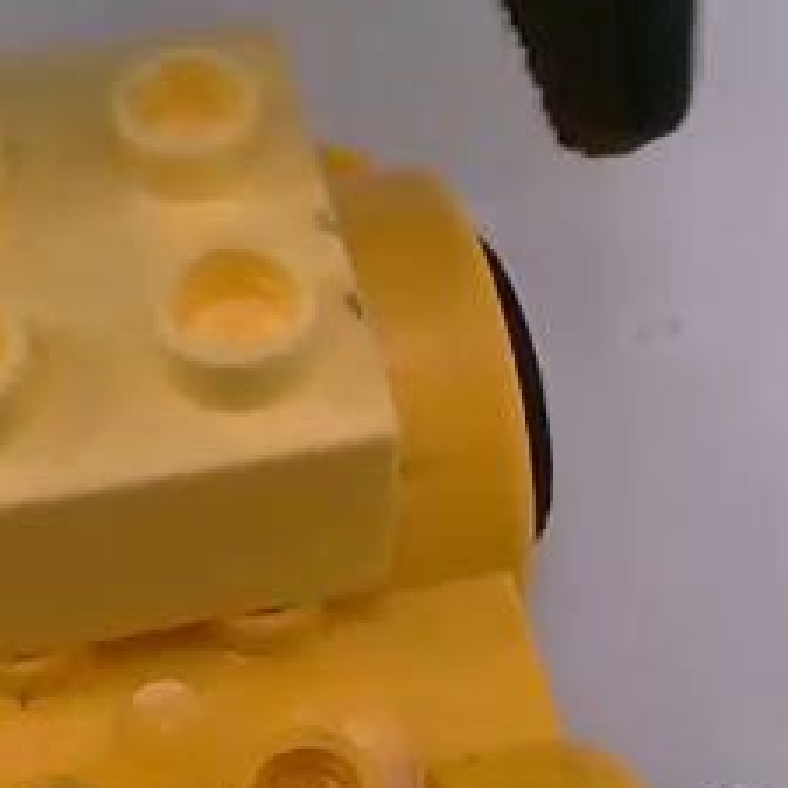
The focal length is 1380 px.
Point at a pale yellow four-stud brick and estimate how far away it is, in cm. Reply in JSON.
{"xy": [113, 534], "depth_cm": 8.0}
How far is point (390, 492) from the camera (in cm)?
8.3
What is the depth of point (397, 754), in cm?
8.9
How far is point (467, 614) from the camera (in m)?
0.095
